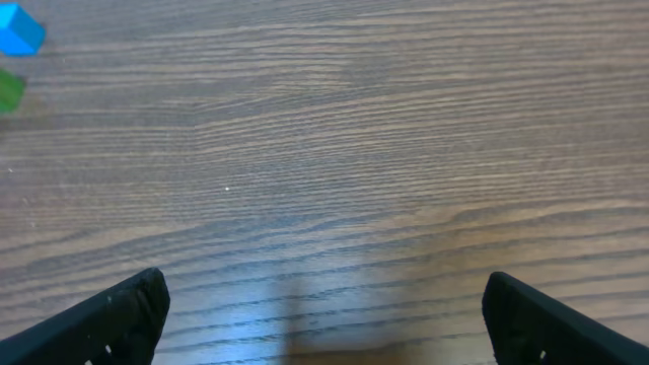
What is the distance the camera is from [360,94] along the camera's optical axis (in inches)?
9.10

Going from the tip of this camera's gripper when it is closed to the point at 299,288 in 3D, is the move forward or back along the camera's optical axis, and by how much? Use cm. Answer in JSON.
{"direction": "forward", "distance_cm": 8.3}

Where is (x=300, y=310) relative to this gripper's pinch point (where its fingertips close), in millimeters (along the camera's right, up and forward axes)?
(-12, -36, 79)

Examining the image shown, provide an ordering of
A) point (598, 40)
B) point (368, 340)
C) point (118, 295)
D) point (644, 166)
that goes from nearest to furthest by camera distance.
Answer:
point (118, 295)
point (368, 340)
point (644, 166)
point (598, 40)

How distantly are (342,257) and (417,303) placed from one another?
1.83 inches

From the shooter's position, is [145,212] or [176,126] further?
[176,126]

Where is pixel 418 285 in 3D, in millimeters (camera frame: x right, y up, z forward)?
(51, -53, 178)

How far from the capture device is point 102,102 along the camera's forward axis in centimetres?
24.7

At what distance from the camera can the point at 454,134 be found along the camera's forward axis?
213 millimetres

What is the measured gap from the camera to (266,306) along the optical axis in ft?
0.59

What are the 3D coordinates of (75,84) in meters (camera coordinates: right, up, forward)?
(-0.193, 0.079, 0.257)

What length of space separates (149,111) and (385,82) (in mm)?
171

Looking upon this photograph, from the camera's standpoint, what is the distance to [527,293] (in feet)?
0.26

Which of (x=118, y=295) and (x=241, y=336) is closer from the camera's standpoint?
(x=118, y=295)

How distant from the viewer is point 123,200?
0.698 ft

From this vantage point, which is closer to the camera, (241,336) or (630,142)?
(241,336)

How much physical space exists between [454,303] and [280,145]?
0.457ft

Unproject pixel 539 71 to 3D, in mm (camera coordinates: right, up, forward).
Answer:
(149, 79, 227)

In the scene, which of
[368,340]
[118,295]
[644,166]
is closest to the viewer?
[118,295]

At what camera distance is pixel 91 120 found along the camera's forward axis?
0.793 feet

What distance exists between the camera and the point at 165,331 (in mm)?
179

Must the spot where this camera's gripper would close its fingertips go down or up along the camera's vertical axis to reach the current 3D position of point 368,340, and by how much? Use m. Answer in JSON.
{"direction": "down", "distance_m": 0.049}

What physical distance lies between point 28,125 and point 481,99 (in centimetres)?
32.6

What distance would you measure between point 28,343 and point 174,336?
131mm

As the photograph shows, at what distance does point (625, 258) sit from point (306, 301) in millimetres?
171

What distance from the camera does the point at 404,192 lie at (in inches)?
7.87

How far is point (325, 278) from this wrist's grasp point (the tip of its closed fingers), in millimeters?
87
